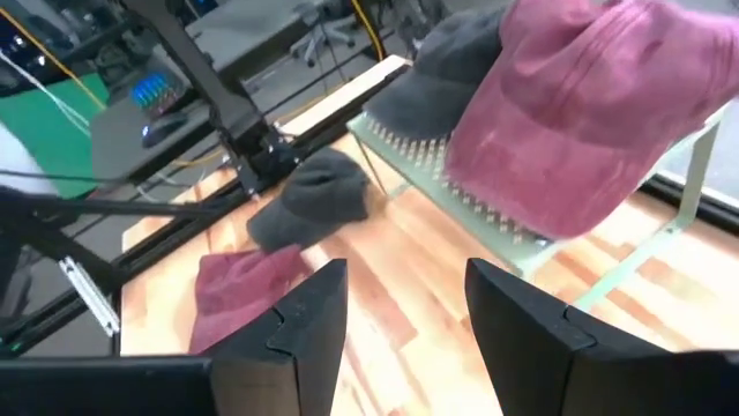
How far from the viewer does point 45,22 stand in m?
2.819

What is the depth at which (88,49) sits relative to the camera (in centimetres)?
299.1

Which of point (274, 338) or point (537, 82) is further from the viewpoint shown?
point (537, 82)

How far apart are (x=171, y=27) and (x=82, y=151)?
10.602ft

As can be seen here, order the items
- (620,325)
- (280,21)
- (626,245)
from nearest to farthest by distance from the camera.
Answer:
(620,325) < (626,245) < (280,21)

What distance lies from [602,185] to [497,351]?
0.236 metres

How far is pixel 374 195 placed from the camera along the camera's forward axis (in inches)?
24.61

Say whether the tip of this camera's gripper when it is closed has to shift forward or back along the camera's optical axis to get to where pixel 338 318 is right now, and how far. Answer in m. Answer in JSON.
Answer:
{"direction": "back", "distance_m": 0.021}

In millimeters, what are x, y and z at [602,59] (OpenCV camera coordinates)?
(154, -101, 253)

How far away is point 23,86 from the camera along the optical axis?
2.846 meters

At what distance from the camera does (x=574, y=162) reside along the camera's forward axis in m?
0.267

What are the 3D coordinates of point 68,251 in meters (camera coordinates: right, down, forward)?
(-0.529, 0.074, 0.636)

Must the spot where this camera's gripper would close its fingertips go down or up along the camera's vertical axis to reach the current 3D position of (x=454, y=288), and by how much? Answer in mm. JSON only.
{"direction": "down", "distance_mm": 80}

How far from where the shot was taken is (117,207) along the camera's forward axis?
2.095 feet

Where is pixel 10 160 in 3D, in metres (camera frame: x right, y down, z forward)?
(-2.679, -0.353, 2.717)

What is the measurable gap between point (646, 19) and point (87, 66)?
3911 mm

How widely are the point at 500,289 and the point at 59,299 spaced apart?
93.3 cm

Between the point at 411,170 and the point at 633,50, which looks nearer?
the point at 633,50

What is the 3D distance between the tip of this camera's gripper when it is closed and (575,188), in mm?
209

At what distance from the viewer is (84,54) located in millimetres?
2994

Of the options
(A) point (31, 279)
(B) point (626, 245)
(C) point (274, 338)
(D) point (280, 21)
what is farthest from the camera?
(A) point (31, 279)

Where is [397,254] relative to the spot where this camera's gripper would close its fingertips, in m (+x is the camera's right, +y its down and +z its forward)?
(0.019, 0.047, 0.418)

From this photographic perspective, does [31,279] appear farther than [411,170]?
Yes

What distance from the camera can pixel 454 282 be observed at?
46.6 cm

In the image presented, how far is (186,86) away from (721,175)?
1.133 metres

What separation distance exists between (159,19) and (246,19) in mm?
681

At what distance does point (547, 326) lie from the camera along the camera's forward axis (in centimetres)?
6.5
